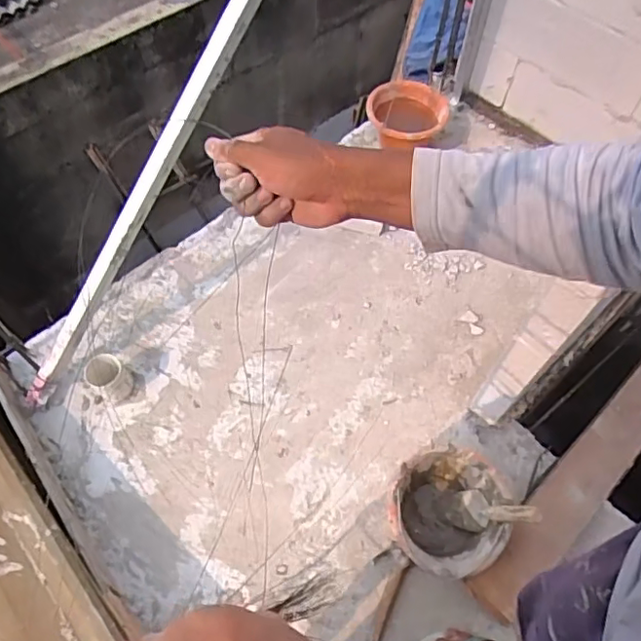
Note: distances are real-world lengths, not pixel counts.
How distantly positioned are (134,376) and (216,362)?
0.698 feet

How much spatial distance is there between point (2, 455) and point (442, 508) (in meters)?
1.002

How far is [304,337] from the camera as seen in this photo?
5.109 ft

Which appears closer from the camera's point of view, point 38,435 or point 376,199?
point 376,199

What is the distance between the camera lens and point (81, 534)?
1.257m

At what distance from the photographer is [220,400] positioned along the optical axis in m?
1.463

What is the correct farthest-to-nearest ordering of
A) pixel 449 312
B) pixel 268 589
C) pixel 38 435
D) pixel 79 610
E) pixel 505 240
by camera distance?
pixel 449 312
pixel 38 435
pixel 268 589
pixel 79 610
pixel 505 240

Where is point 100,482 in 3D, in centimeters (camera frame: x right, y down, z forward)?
(-52.3, 38.6, 135.4)

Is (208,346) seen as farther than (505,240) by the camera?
Yes

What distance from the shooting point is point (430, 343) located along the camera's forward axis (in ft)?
5.140

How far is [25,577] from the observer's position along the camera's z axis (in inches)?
44.13

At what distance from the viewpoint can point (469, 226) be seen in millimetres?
445

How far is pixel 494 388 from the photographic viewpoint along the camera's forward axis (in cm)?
123.5

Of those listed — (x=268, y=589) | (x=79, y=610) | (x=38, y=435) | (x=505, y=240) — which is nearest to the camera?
(x=505, y=240)

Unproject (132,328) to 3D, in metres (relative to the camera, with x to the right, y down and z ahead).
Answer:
(-0.521, 0.023, 1.580)

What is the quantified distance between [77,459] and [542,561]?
3.606 ft

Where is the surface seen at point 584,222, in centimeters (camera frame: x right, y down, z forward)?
(18.9, -7.0, 40.7)

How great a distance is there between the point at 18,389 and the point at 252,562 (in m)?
0.720

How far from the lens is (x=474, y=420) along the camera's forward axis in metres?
1.433

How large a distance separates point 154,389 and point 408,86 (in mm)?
1252

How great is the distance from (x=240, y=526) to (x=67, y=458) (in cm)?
46.3

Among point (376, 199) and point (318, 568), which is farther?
point (318, 568)

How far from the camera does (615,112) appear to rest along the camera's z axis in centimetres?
170.4
